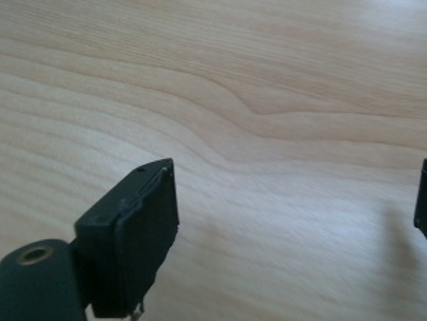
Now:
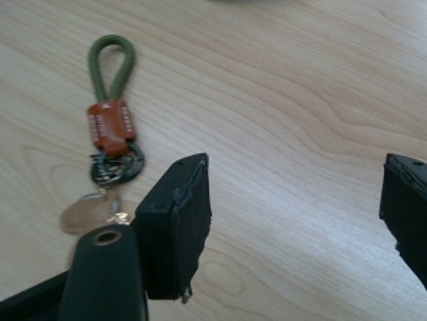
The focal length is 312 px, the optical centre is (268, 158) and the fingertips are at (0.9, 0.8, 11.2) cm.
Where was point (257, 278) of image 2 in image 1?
out of view
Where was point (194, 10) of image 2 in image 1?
[37, 2]
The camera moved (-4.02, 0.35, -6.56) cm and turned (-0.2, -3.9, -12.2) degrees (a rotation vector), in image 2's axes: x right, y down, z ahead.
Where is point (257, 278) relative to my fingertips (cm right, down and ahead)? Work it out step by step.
In image 1: out of view, so can't triangulate
Depth ≈ 16.4 cm
Right of the camera = (x - centre x) * depth / focal length = (257 - 268) * 16.4 / 312 = -0.6 cm
Down from the camera = (y - centre y) * depth / focal length = (278 - 158) * 16.4 / 312 = 6.3 cm
From the fingertips = (right, down, depth) - fingertips = (-0.6, 6.3, 16.4) - (0.9, 0.8, 11.2) = (-1.5, 5.5, 5.2) cm
Between the fingers? no
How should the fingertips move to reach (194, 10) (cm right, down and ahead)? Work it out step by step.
In image 1: (37, 2)
Lens distortion: small
Corrected for the turn = (37, 2) rotated by (0.2, 3.9, 12.2) degrees = (104, -34)
Shift in x = 104 - 194 = -90 px
Pixels from centre = 104 - 268 = -164 px
Depth = (focal length * move right - pixels from centre * move ahead) / shift = (312 * (-4.02) - (-164) * (-6.56)) / (-90) = (-1254.24 - 1075.84) / (-90) = -2330.08 / (-90) = 25.9 cm
Right of the camera = (x - centre x) * depth / focal length = (194 - 268) * 25.9 / 312 = -6.1 cm
Down from the camera = (y - centre y) * depth / focal length = (10 - 158) * 25.9 / 312 = -12.3 cm
From the fingertips = (right, down, depth) - fingertips = (-6.1, -12.3, 25.9) - (0.9, 0.8, 11.2) = (-7.0, -13.1, 14.7) cm
Between the fingers? no
